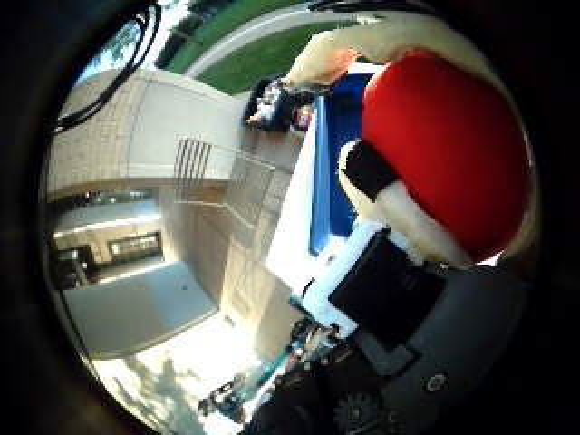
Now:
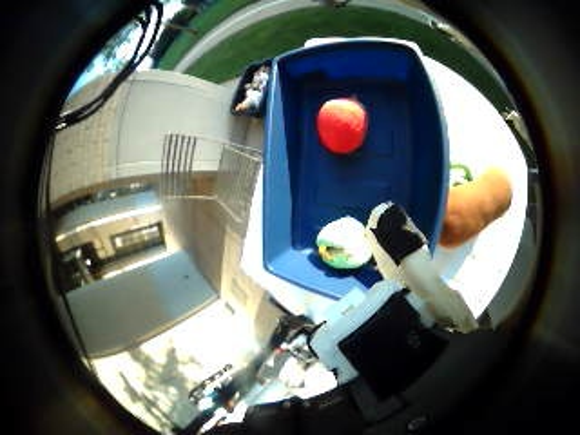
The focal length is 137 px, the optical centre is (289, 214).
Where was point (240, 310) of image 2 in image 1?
[240, 323]
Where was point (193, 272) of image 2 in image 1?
[191, 284]
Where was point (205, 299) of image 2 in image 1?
[204, 312]
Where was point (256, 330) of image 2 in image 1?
[258, 344]
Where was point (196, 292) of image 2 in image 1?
[195, 304]
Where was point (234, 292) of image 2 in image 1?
[235, 305]
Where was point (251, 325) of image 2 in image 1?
[252, 338]
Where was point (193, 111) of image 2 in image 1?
[206, 120]
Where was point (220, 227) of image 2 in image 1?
[224, 238]
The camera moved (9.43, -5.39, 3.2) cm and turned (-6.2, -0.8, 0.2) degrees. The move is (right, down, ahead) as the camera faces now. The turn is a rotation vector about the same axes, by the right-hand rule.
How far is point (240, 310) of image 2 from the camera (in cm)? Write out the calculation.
Match in image 1: (240, 323)
Lens distortion: too large to triangulate
Depth: about 236.3 cm
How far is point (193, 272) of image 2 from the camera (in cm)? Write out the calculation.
Match in image 1: (191, 284)
Lens distortion: too large to triangulate
Depth: about 294.2 cm
